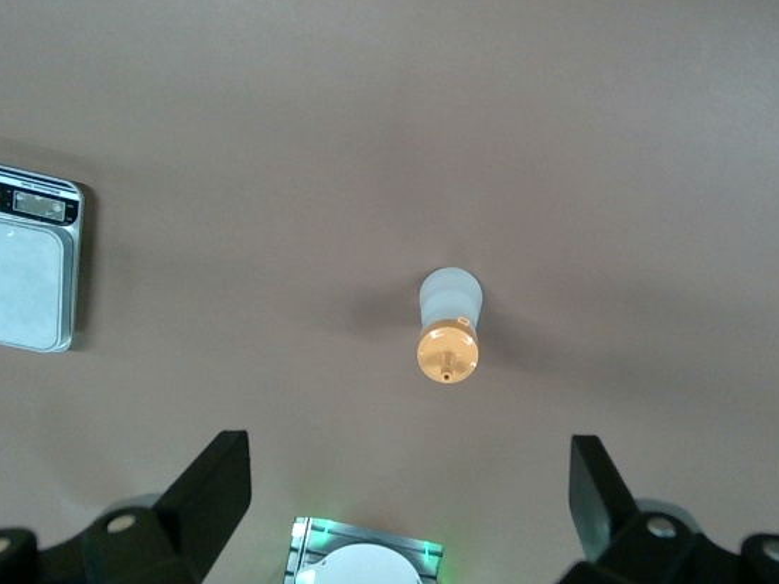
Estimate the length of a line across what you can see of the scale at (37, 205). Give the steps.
Real span: about 19.8 cm
Edges: (38, 174), (38, 351)
Span in the image = 351 - 174 = 177 px
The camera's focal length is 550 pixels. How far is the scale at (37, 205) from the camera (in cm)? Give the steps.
Depth = focal length * real span / span in the image = 550 * 19.8 / 177 = 61.5 cm
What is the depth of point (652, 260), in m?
0.612
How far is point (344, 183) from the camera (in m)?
0.595
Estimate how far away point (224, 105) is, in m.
0.576
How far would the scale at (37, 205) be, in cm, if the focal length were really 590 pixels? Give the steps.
Depth = focal length * real span / span in the image = 590 * 19.8 / 177 = 66.0 cm
